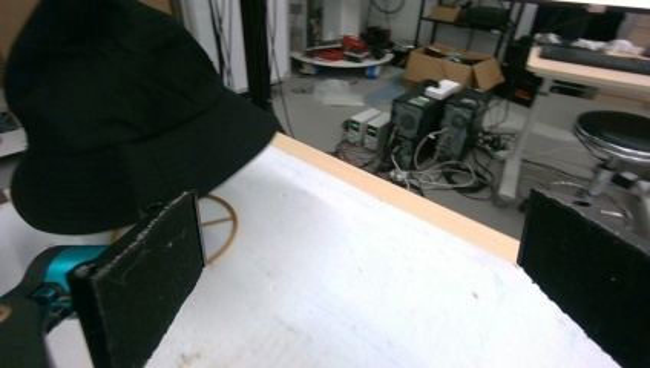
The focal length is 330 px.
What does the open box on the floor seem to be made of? It seems to be made of cardboard.
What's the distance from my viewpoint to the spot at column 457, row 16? 2.72m
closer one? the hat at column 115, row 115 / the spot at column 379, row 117 The hat at column 115, row 115
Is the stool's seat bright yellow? No, the stool's seat is black.
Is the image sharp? No, it's somewhat soft and grainy.
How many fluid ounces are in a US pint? There are 16 US fluid ounces in a US pint.
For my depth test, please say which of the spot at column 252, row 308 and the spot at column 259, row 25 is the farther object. The spot at column 259, row 25
